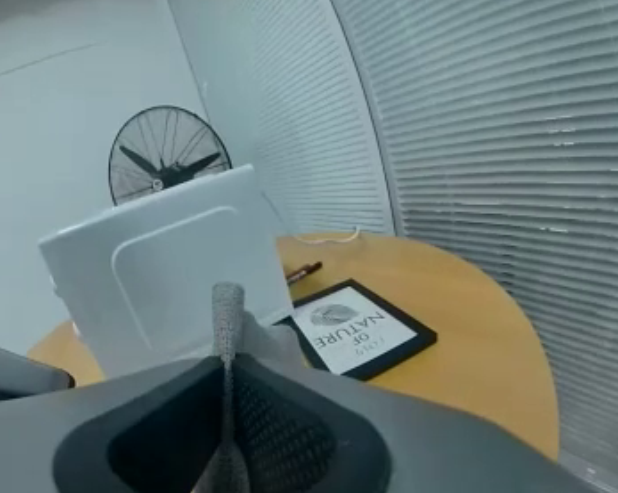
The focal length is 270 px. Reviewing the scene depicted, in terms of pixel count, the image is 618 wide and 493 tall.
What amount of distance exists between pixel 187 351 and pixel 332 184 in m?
0.722

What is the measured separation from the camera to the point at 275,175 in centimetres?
115.9

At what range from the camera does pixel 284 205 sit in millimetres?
1206

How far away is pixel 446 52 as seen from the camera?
0.474 metres

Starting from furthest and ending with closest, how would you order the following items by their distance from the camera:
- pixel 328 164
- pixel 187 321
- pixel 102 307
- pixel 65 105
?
pixel 65 105, pixel 328 164, pixel 187 321, pixel 102 307

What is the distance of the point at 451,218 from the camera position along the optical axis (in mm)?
655

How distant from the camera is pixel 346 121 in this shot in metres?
0.746

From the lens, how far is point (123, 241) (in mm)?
265

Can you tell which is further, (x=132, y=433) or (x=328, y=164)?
(x=328, y=164)

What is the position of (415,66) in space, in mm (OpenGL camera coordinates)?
(259, 386, -539)

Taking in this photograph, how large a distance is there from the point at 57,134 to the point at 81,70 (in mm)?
451

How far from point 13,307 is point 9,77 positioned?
59.17 inches

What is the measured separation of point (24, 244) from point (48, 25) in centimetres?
148.6

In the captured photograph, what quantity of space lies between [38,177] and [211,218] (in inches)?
63.76

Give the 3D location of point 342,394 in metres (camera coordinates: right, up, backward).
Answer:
(0.012, -0.044, -0.079)

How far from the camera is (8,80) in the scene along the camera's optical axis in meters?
0.783

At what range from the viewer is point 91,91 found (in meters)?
1.115

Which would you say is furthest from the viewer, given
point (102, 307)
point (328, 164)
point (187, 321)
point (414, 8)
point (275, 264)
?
point (328, 164)

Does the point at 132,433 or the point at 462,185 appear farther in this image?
the point at 462,185

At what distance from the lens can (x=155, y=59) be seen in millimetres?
1292

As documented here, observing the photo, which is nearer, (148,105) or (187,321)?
(187,321)

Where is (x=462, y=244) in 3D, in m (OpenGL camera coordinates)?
(0.377, 0.000, -0.661)

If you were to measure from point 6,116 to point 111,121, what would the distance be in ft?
2.311
